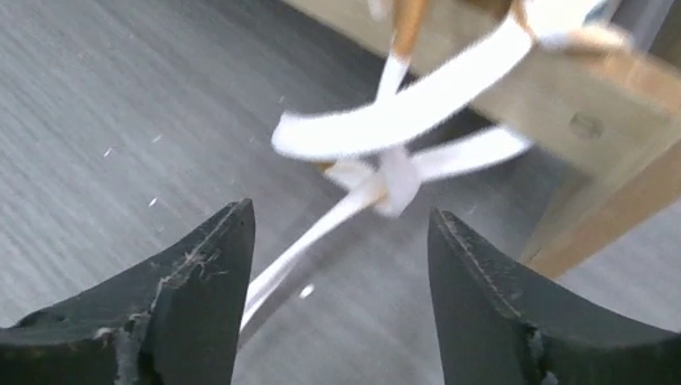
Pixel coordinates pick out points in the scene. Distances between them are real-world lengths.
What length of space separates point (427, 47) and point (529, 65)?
29 mm

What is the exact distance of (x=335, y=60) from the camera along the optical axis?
290mm

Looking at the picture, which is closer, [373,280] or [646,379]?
[646,379]

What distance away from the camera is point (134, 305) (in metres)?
0.08

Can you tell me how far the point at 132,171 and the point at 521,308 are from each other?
21.9cm

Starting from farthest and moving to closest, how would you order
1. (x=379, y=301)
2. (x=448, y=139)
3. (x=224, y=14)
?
(x=224, y=14) > (x=448, y=139) > (x=379, y=301)

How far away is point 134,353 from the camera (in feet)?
0.23

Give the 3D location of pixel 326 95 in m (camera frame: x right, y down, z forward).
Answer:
(-0.007, -0.049, 0.281)

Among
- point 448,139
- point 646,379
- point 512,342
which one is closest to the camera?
point 646,379

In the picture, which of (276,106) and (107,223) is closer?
(107,223)

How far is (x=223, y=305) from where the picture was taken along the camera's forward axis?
0.12 metres

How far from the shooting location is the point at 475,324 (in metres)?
0.10

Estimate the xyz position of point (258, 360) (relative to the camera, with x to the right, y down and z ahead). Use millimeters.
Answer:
(-33, 68, 233)

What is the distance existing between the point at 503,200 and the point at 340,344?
0.10 metres

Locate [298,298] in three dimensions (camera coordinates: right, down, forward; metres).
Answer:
(-0.018, 0.045, 0.243)

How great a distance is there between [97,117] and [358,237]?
13.9 centimetres

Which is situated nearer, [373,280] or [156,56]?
[373,280]

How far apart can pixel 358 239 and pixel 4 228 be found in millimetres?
156

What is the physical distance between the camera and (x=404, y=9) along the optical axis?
0.12 metres

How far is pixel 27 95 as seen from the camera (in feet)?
0.90

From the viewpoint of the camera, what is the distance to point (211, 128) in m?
0.27

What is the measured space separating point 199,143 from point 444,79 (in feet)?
0.52

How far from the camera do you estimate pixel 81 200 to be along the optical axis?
255 mm
